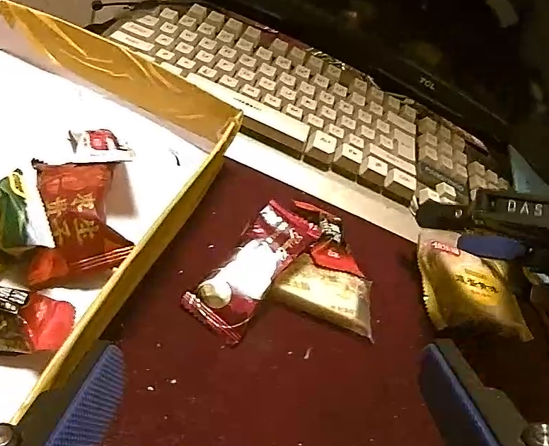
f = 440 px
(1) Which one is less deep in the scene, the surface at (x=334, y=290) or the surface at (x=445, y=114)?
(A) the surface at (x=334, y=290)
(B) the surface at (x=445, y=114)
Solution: A
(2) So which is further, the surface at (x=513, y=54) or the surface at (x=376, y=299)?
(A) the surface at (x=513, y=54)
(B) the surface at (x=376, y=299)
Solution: A
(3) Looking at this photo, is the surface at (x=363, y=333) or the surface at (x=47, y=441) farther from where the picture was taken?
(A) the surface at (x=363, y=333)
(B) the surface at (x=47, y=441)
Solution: A
